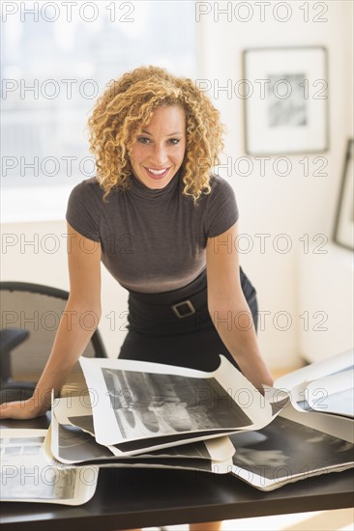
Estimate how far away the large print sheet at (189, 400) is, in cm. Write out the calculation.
Opposite edges: (91, 409), (272, 407)
Physical span ≈ 31.2 cm
Apparent span = sqrt((272 - 91)^2 + (409 - 407)^2) = 181 px
Focal length ≈ 1130 px
Distance = focal length * physical span / apparent span = 1130 * 31.2 / 181 = 194.8 cm
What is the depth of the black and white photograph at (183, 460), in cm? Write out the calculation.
Opposite edges: (51, 439), (232, 460)
Physical span ≈ 29.4 cm
Apparent span = sqrt((232 - 51)^2 + (460 - 439)^2) = 182 px
Distance = focal length * physical span / apparent span = 1130 * 29.4 / 182 = 182.5 cm
